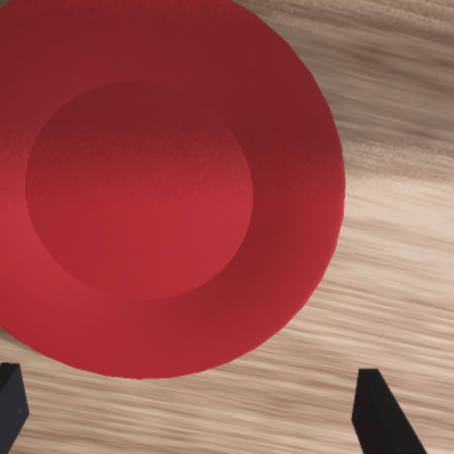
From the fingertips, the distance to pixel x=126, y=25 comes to 17.0 cm.
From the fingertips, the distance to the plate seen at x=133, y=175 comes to 13.8 cm.
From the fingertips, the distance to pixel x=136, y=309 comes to 13.9 cm.
